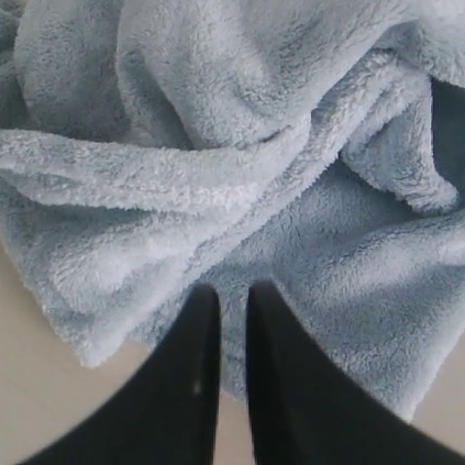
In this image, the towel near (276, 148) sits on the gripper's right.
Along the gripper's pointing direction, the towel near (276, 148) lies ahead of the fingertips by 0.08 metres.
